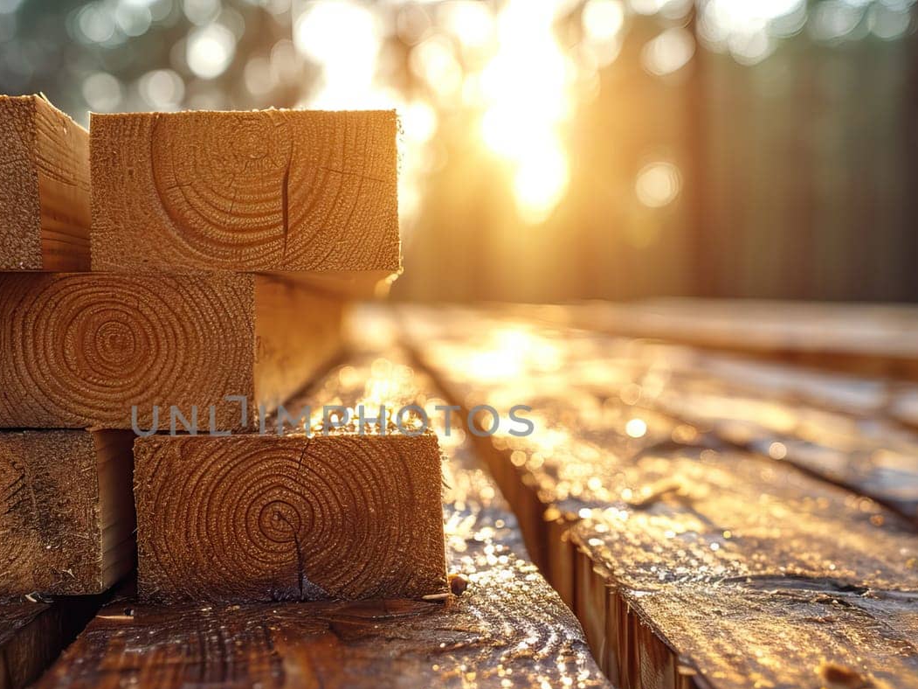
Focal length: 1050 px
What's the z-distance of the stack of timber @ (224, 354) from the camera?
around 31.3 cm
